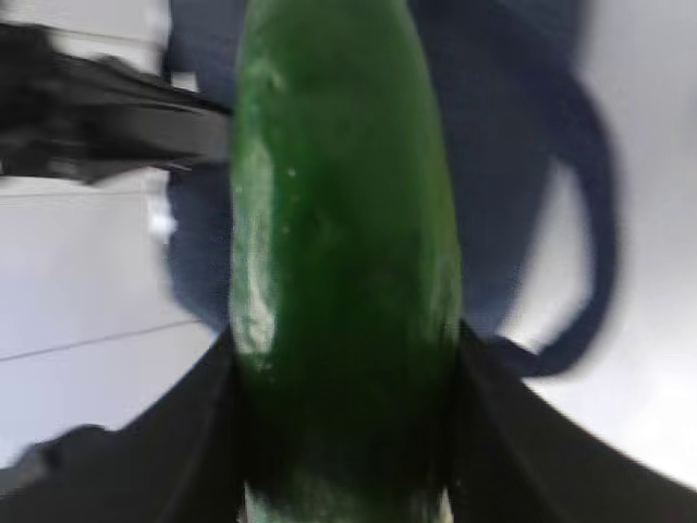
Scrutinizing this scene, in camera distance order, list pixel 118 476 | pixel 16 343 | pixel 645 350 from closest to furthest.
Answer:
1. pixel 118 476
2. pixel 645 350
3. pixel 16 343

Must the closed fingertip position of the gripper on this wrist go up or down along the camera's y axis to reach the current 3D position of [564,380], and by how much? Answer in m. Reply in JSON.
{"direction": "down", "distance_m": 0.051}

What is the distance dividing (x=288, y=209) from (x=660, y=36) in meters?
0.23

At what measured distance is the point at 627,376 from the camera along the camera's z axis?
0.886ft

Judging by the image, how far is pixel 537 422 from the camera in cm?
7.8

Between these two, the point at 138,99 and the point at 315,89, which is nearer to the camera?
the point at 315,89

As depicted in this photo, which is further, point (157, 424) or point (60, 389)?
point (60, 389)

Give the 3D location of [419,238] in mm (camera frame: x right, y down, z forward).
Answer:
(10, -1, 81)

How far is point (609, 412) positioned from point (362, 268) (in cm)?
25.5

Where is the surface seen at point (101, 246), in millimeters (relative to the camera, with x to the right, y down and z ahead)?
(-620, 13, 1339)

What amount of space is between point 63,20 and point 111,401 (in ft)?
3.01

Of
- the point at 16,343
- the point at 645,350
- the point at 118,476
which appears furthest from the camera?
the point at 16,343

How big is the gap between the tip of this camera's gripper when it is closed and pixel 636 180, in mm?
198

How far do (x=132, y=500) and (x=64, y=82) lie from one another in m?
0.28

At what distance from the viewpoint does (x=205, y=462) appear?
71 millimetres

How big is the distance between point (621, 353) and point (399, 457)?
0.23 metres

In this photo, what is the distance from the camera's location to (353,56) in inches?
3.07

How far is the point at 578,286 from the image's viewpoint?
0.28 metres

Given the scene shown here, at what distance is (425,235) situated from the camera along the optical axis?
82 millimetres

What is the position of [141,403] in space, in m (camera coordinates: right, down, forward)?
(-0.561, 0.433, 1.439)

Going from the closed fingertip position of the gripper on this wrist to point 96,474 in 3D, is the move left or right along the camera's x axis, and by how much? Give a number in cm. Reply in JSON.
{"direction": "left", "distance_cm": 3.0}

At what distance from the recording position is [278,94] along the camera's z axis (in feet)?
0.26

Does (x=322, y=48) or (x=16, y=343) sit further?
(x=16, y=343)

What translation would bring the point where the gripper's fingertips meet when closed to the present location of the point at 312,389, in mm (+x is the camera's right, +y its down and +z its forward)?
(-5, -2, -37)

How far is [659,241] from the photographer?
251 mm

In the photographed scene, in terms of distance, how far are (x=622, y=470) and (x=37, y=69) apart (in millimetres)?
311

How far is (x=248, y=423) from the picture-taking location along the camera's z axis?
0.10m
